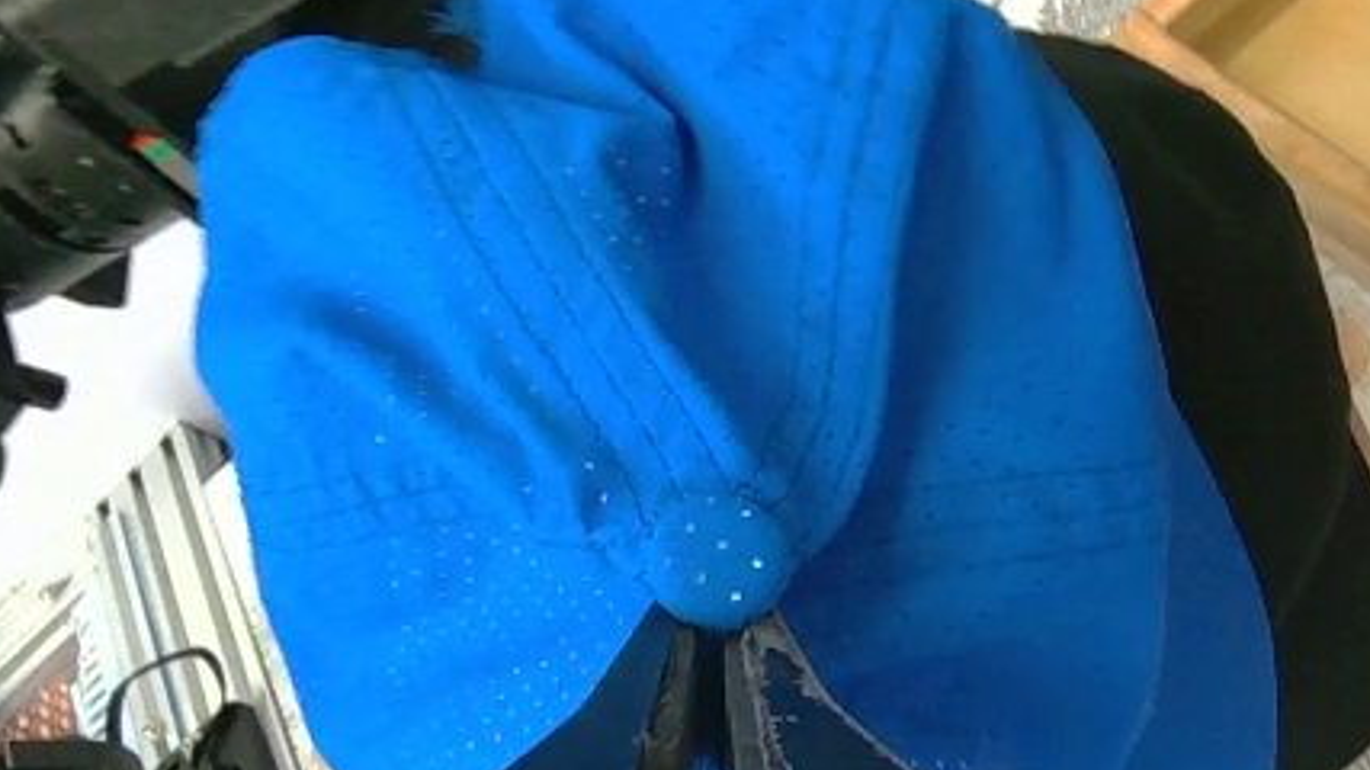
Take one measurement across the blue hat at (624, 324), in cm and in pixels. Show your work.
True span ≈ 13.4 cm
Edge pixels: (200, 324), (1153, 324)
Span in pixels = 1153 − 200 = 953 px
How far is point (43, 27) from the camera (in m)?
0.21
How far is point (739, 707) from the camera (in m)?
0.11
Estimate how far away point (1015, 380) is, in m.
0.16
